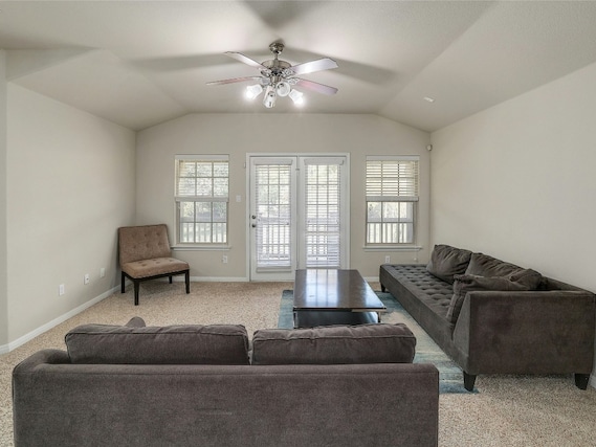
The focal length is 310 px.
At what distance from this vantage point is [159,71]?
3.29 m

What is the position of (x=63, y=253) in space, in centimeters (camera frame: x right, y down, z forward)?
(-262, 34, 343)

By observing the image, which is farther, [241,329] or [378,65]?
[378,65]

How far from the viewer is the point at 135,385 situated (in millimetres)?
1169

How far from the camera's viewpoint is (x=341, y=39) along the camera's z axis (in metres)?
2.63

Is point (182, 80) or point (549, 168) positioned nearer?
point (549, 168)

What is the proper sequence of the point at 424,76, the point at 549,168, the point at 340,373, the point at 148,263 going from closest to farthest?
the point at 340,373
the point at 549,168
the point at 424,76
the point at 148,263

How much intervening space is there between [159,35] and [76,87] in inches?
51.3

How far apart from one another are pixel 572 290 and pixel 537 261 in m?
0.56

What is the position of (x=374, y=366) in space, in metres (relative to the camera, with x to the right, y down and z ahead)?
(0.30, 0.56, 1.21)

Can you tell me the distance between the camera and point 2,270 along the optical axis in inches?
106

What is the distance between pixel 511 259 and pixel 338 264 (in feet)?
8.02

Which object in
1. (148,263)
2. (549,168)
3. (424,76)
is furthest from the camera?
(148,263)

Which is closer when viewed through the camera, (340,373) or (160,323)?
(340,373)

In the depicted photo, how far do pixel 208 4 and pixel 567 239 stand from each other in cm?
325

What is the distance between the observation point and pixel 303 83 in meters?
2.87

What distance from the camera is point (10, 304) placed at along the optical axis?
109 inches

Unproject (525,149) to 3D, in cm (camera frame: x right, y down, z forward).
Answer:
(216, -71, 298)

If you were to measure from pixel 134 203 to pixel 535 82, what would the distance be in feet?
17.3

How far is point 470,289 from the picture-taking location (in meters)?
2.32

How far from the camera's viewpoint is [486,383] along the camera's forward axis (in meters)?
2.32

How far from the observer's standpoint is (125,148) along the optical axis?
466cm

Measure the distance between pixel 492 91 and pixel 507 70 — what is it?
432mm
